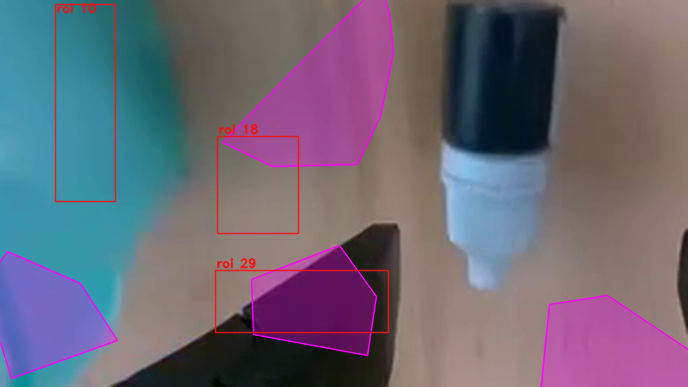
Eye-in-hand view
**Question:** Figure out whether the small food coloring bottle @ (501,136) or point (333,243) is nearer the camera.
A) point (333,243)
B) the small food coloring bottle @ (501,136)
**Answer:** B) the small food coloring bottle @ (501,136)

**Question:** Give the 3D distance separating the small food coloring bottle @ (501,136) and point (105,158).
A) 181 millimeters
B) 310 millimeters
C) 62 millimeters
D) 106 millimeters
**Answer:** C) 62 millimeters

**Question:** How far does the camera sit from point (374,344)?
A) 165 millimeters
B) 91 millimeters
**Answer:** B) 91 millimeters

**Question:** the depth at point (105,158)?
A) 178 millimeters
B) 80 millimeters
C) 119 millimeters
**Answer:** C) 119 millimeters

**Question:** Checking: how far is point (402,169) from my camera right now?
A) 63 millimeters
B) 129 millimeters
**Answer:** B) 129 millimeters

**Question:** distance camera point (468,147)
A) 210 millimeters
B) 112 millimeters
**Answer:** B) 112 millimeters

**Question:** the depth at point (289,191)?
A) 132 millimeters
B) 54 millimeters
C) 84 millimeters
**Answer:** A) 132 millimeters

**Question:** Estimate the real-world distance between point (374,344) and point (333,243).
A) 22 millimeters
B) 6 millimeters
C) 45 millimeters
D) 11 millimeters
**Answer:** C) 45 millimeters

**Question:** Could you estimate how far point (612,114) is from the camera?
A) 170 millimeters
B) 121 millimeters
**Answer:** B) 121 millimeters

